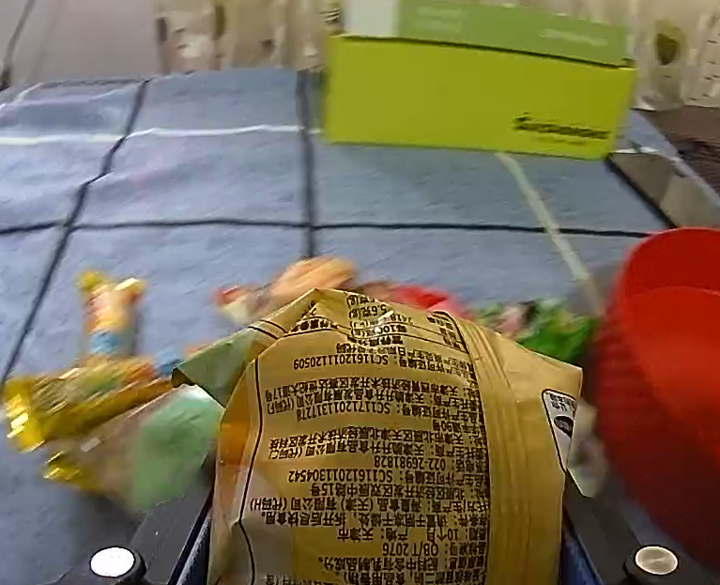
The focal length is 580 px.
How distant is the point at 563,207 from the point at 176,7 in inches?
21.82

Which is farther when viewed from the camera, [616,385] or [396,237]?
[396,237]

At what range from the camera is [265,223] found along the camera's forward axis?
362mm

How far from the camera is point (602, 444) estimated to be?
24.3cm

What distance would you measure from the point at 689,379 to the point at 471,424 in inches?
9.56

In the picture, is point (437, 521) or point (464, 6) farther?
point (464, 6)

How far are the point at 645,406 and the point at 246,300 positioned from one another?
186 millimetres

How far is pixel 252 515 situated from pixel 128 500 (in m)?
0.126

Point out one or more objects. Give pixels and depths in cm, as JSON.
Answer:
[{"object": "yellow chip bag", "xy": [373, 517], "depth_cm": 8.4}, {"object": "worktop", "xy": [194, 179], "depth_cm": 39.9}]

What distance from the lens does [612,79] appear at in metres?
0.437

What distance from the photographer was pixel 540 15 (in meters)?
0.403

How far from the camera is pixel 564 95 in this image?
44.5 cm

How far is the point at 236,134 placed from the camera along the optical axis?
0.459m

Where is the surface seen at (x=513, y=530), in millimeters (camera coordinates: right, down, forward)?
(25, 39, 87)

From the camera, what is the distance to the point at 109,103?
1.636 ft

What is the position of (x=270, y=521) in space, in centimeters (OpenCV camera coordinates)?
(-1.4, 3.5, 8.2)

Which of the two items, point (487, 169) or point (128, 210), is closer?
point (128, 210)

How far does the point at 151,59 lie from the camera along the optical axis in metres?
0.727
